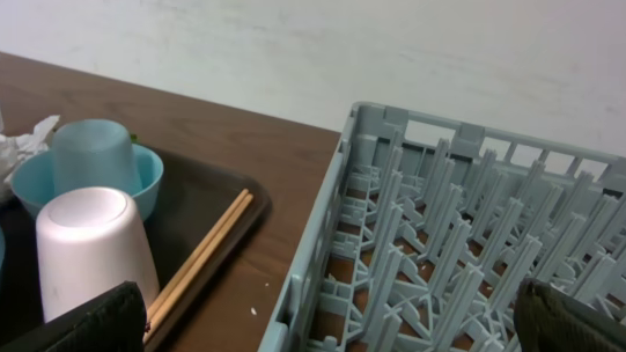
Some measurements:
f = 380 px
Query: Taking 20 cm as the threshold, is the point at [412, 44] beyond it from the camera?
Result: yep
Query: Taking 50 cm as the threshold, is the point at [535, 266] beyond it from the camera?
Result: nope
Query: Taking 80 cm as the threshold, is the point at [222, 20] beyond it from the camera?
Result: nope
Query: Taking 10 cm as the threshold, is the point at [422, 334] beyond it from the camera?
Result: yep
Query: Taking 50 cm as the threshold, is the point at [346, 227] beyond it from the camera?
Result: nope
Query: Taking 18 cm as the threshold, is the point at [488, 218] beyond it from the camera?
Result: yep
